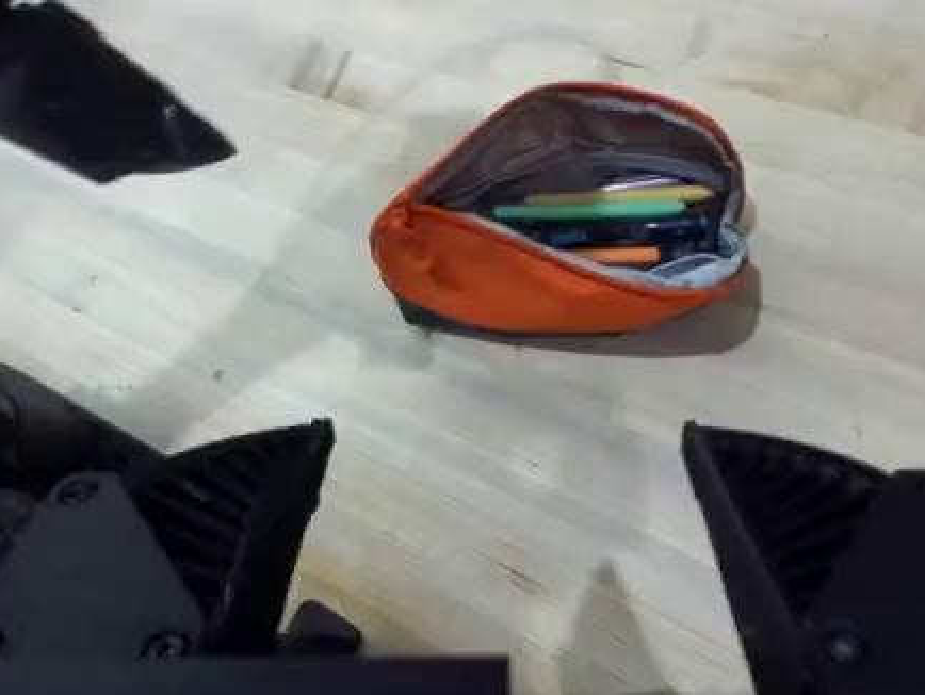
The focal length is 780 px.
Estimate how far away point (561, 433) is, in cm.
47.3
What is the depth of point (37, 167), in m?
0.659
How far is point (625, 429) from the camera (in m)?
0.462
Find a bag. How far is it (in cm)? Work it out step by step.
Position in the image: (512, 288)
Edges: (564, 82), (564, 350)
Span in the image = 350 - 82 = 268 px
Physical span ≈ 16.0 cm
Distance = focal length · physical span / span in the image = 780 · 16.0 / 268 = 46.6 cm
